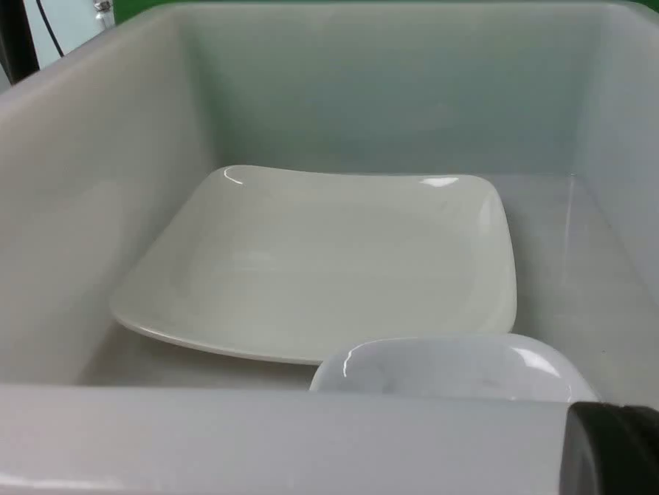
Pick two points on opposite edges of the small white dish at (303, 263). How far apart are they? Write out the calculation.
True span ≈ 24.4 cm
Edge pixels: (142, 259), (514, 274)
Span in pixels = √((514 - 142)² + (274 - 259)²) = 372 px
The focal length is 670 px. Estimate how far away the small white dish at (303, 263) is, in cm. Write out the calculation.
Depth = focal length · true span / span in pixels = 670 · 24.4 / 372 = 43.9 cm
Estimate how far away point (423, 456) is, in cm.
13.8
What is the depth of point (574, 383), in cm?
29.3
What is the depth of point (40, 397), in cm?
15.6
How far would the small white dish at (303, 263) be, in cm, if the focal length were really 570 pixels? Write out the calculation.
Depth = focal length · true span / span in pixels = 570 · 24.4 / 372 = 37.4 cm
